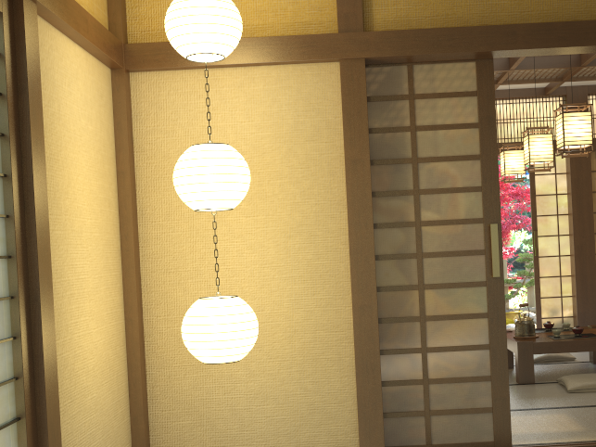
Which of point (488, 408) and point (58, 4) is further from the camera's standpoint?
point (488, 408)

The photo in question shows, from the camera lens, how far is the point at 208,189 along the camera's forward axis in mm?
3758

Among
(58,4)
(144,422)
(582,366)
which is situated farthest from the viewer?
(582,366)

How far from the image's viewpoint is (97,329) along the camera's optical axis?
4.04 metres

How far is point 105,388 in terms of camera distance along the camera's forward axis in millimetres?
4095

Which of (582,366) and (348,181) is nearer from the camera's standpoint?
(348,181)

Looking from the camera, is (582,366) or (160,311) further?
(582,366)

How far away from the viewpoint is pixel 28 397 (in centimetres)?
313

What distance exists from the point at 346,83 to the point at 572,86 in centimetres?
603

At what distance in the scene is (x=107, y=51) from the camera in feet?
14.0

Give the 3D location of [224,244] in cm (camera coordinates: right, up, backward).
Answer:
(-40, -12, -459)

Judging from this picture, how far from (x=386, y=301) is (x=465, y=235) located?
59 centimetres

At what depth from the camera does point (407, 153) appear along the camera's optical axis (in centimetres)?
467

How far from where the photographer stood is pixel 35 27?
3357 millimetres

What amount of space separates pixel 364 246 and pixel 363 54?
1.04m

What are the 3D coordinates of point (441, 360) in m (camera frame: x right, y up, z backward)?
(0.82, -0.78, -4.62)

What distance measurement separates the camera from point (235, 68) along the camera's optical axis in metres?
4.61

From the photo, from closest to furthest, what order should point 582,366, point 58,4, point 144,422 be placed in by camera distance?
point 58,4 → point 144,422 → point 582,366

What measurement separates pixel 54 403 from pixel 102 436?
79 centimetres

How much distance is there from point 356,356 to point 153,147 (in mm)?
1605

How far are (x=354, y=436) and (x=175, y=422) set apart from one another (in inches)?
39.2

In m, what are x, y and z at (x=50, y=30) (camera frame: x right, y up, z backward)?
(-1.06, 0.83, -3.67)

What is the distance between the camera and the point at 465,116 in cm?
465
